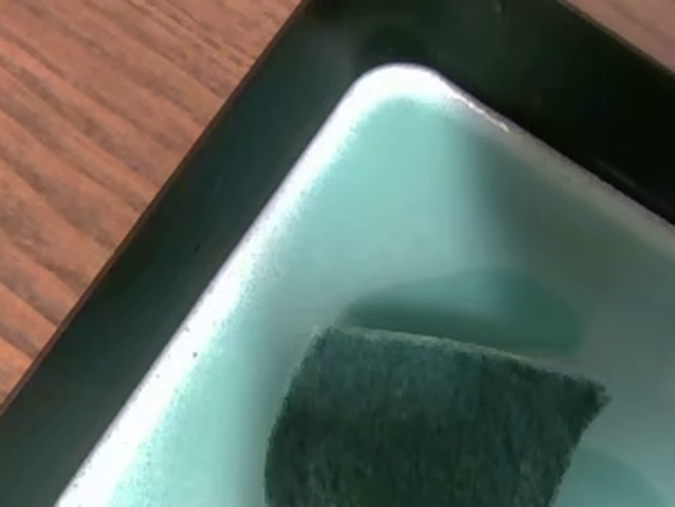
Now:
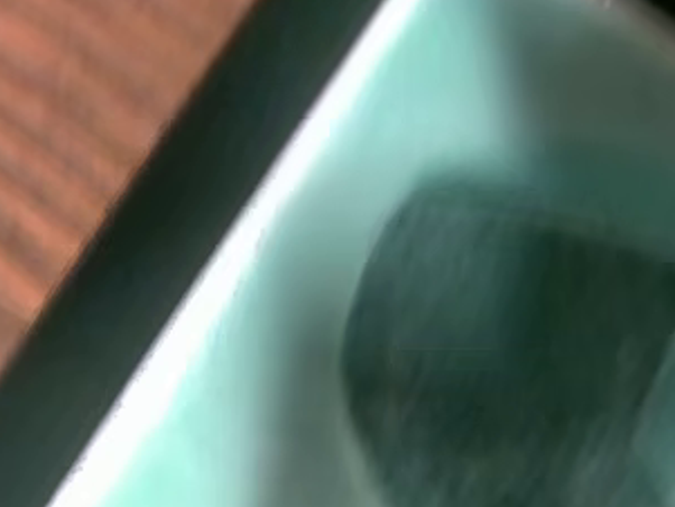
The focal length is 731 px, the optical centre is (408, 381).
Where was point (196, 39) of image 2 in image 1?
[141, 165]
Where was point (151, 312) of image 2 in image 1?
[89, 422]
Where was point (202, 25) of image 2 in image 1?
[147, 153]
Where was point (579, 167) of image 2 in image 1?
[493, 285]
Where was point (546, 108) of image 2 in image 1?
[462, 232]
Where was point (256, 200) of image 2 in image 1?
[193, 315]
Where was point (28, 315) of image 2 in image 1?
out of view
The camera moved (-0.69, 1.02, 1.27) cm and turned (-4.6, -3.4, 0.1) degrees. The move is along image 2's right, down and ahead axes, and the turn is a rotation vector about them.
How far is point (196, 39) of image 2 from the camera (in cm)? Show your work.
Match in image 1: (141, 165)
Lens distortion: small
Corrected for the turn = (141, 165) rotated by (4.6, 3.4, -0.1) degrees = (182, 105)
Shift in y = 105 - 39 = 66 px
Pixels from centre = 105 - 381 = -276 px
Depth = (focal length × move down - pixels from centre × move ahead) / shift = (731 × 1.02 - (-276) × 1.27) / 66 = (745.62 - (-350.52)) / 66 = 1096.14 / 66 = 16.6 cm
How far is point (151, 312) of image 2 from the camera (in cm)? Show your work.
Match in image 1: (89, 422)
Lens distortion: small
Corrected for the turn = (89, 422) rotated by (4.6, 3.4, -0.1) degrees = (140, 363)
Shift in y = 363 - 312 = 51 px
Pixels from centre = 363 - 381 = -18 px
Depth = (focal length × move down - pixels from centre × move ahead) / shift = (731 × 1.02 - (-18) × 1.27) / 51 = (745.62 - (-22.86)) / 51 = 768.48 / 51 = 15.1 cm
